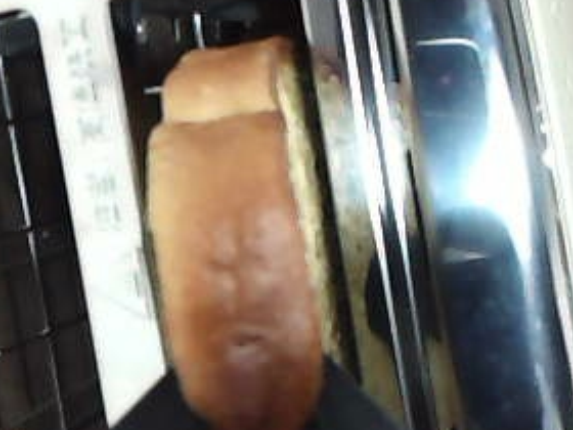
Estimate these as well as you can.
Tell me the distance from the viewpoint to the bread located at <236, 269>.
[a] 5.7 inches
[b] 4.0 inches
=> b
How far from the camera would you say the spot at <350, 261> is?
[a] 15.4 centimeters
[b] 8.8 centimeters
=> a
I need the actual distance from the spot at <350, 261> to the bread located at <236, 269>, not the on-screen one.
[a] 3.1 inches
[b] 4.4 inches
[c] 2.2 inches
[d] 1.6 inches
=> c
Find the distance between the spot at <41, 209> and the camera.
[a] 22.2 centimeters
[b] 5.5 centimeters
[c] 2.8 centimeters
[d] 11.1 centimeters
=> a
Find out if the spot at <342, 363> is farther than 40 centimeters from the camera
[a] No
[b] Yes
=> a
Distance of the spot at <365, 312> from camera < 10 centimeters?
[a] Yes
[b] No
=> b
